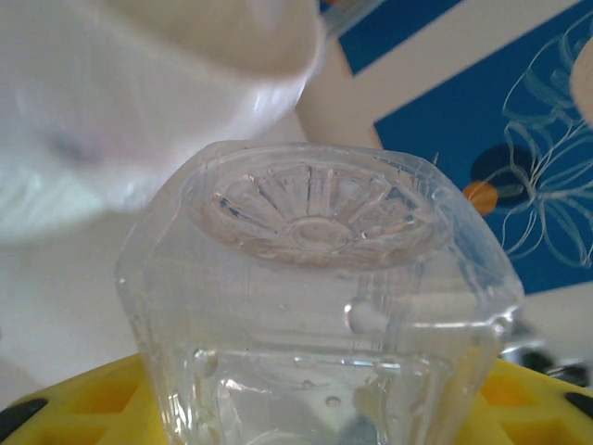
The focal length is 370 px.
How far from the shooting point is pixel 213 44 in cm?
32.6

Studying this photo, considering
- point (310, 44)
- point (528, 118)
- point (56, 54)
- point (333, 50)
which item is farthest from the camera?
point (333, 50)

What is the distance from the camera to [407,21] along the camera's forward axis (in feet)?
2.309

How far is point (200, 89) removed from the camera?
0.156 m

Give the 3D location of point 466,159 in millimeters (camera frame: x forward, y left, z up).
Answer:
(668, -313, 114)

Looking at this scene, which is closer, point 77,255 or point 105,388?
point 105,388

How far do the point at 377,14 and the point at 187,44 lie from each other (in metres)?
0.551

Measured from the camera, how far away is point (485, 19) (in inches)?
24.69

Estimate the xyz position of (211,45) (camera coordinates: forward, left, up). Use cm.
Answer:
(32.7, 7.7, 15.9)

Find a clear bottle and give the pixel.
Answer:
[315, 306]

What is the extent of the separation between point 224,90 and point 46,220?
8.11 inches

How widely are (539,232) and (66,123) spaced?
690 mm

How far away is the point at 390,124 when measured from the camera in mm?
746

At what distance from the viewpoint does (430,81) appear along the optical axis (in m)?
0.691

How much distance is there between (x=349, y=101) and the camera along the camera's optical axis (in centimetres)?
79.3

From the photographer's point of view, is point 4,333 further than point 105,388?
Yes

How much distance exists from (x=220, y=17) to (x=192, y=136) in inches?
7.53

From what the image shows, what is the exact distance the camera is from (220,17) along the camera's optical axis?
316 mm
